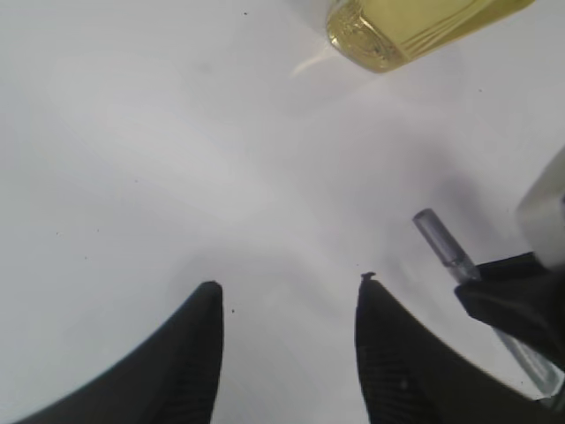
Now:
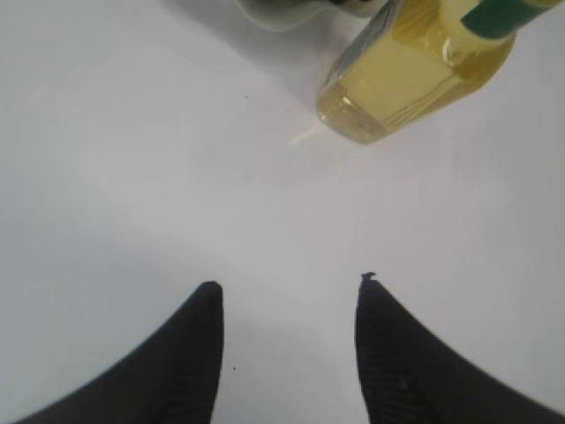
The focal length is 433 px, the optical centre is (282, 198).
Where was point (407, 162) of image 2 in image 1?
[424, 95]
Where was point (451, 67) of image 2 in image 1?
out of view
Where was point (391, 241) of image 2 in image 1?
[401, 181]
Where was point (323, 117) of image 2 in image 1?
[334, 39]
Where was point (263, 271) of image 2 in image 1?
[264, 211]
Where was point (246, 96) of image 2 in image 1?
[247, 13]
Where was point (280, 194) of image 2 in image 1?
[283, 128]
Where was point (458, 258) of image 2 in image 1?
[471, 200]
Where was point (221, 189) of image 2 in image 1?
[218, 121]
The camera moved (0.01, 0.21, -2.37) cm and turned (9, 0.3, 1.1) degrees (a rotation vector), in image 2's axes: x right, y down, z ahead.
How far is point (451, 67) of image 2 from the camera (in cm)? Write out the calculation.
Same point in image 1: out of view, so can't triangulate
Estimated depth ≈ 21.1 cm
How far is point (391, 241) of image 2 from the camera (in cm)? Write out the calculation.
Same point in image 1: (401, 181)
Lens distortion: small
With the camera's turn undone = (401, 181) rotated by (-9, -0.3, -1.1) degrees = (400, 247)
Disparity in x = 400 - 391 = 9 px, too small to triangulate
Estimated depth ≈ 32.8 cm
